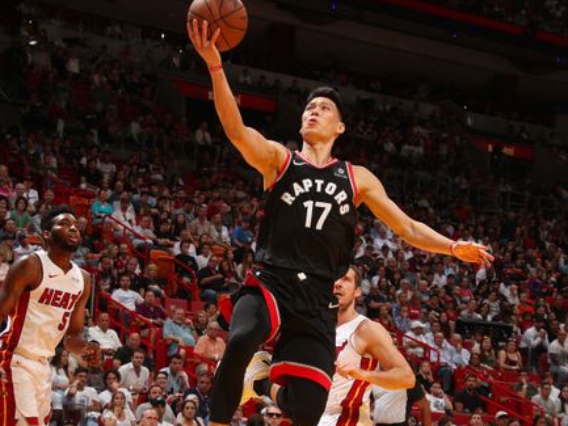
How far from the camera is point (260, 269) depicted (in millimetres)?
5941

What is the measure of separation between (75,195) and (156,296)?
4331 mm

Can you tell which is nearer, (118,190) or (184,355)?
(184,355)

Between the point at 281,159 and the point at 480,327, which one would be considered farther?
the point at 480,327

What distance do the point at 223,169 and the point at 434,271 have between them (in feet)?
18.2

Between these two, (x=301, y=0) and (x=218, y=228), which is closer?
(x=218, y=228)

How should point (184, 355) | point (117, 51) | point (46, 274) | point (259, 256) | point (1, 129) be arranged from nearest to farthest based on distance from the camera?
point (259, 256)
point (46, 274)
point (184, 355)
point (1, 129)
point (117, 51)

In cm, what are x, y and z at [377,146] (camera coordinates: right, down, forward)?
(248, -178, 3002)

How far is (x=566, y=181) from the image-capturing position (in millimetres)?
34216

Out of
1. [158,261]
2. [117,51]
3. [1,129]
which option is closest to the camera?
[158,261]

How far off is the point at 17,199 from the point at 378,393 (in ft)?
26.7

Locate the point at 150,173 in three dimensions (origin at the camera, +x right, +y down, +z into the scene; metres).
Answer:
(-2.64, -0.78, 22.30)

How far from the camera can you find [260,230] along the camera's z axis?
6.10 meters

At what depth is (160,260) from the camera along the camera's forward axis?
18.0 meters

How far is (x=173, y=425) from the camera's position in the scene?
494 inches

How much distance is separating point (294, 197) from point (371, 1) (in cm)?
2653

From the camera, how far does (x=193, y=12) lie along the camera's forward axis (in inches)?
229

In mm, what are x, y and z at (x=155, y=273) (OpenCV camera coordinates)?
(-1927, 905, 16921)

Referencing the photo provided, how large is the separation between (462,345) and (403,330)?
1.06 metres

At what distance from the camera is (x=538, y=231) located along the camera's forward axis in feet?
94.2

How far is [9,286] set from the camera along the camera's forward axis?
7676 millimetres

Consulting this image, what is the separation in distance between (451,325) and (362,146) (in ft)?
35.1

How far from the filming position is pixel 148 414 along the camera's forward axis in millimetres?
11341
